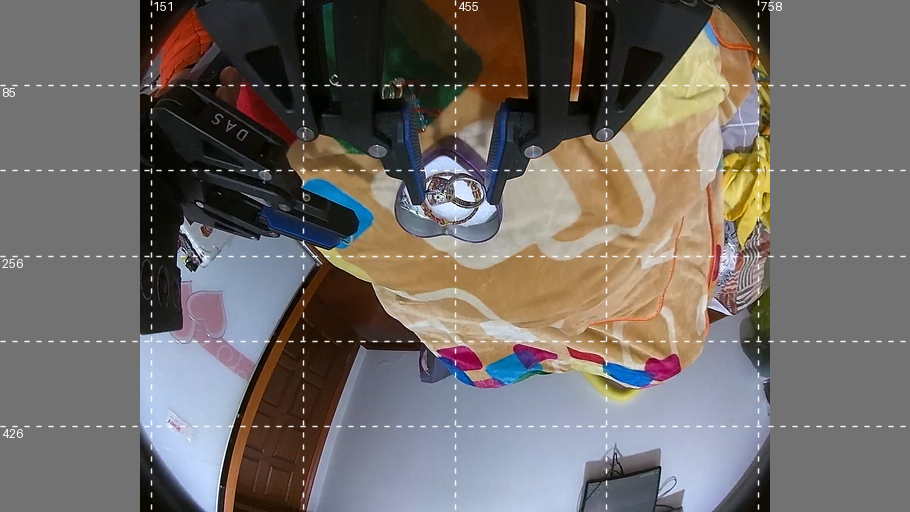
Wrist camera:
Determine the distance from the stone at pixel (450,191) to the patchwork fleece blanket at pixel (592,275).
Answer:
188 mm.
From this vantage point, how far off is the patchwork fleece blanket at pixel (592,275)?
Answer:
252 mm.
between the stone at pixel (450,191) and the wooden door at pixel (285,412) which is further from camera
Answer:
The wooden door.
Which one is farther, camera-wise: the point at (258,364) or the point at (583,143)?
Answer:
The point at (258,364).
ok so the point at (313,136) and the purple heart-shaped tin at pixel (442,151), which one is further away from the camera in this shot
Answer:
The purple heart-shaped tin at pixel (442,151).
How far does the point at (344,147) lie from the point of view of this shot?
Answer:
195 mm.
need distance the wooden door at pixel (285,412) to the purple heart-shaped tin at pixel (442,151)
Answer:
1997 mm.
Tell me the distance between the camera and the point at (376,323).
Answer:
1837 mm.
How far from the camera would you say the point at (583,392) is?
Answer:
1036 mm.
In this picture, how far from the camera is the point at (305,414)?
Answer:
1313 mm.
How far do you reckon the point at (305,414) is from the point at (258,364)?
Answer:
947 mm.
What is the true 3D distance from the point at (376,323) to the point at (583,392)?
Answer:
1568 mm.
